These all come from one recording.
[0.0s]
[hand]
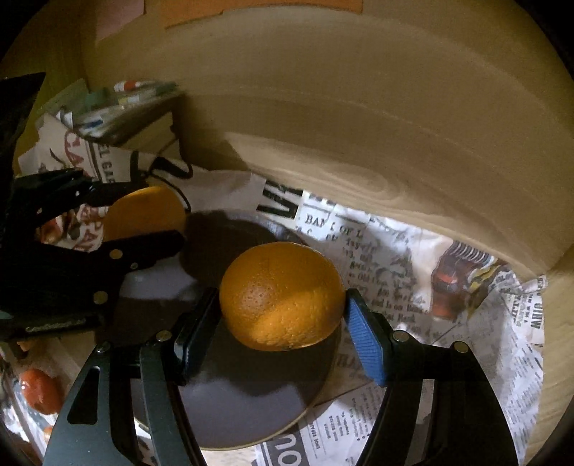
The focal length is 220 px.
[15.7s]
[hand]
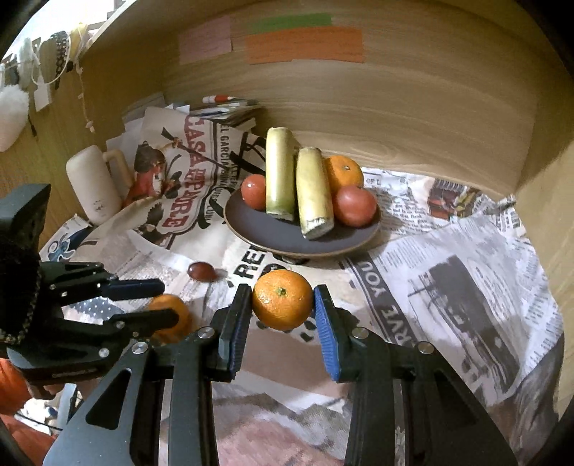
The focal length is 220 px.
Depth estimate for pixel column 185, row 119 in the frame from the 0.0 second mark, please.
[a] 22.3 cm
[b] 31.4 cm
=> [a]
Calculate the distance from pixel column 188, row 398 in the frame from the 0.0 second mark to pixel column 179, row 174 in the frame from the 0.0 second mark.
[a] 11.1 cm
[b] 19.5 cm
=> [b]
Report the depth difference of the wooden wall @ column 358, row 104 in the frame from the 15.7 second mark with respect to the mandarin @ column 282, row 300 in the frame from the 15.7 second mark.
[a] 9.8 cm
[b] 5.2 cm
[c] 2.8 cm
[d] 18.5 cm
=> [d]
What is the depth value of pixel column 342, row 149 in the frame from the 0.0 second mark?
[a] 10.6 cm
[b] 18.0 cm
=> [b]
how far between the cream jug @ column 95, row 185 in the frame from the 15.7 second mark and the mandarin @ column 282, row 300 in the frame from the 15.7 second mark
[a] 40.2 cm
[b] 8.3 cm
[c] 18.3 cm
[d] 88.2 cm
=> [a]
